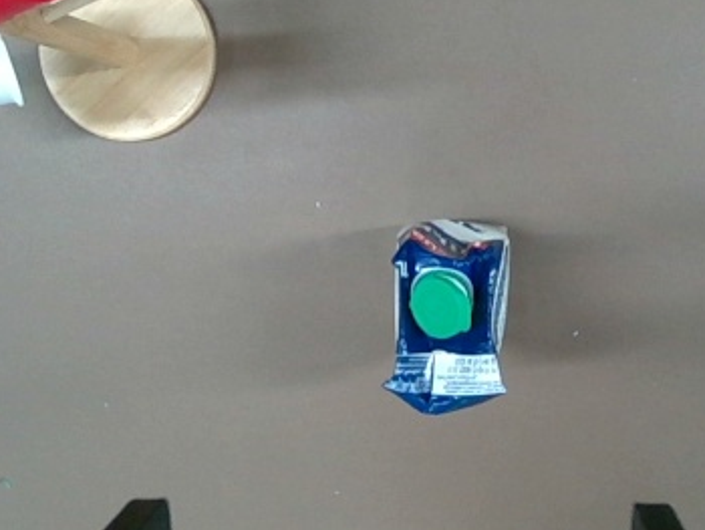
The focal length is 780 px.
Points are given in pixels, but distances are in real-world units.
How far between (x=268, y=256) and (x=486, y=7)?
0.797 feet

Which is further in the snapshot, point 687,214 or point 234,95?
point 234,95

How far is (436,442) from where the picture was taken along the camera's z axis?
1.971ft

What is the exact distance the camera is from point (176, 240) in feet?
1.989

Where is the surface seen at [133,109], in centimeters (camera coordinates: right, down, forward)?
(-15.6, -11.2, 58.4)

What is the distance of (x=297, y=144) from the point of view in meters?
0.583

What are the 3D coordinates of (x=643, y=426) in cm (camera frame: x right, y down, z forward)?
(22.2, 12.4, 57.6)

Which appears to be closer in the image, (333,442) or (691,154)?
(691,154)

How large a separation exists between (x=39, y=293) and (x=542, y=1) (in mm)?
436

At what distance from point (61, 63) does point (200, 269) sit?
0.579 feet

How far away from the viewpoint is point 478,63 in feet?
1.825

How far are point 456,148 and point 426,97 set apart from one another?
4.3cm

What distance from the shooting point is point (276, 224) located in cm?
59.4

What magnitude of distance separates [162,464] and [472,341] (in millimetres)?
343

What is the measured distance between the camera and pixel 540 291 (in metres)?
0.573

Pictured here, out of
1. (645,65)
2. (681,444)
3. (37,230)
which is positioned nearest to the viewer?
(645,65)

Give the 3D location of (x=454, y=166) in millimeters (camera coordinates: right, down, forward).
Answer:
(75, -73, 569)

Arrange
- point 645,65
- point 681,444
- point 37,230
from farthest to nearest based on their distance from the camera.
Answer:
point 37,230 → point 681,444 → point 645,65

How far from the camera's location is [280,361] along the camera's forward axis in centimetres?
60.8

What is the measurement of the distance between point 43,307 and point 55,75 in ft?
0.574

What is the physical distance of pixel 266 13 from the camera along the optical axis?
0.573 metres

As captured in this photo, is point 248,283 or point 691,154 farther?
point 248,283

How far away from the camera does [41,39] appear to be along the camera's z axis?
46.4 centimetres
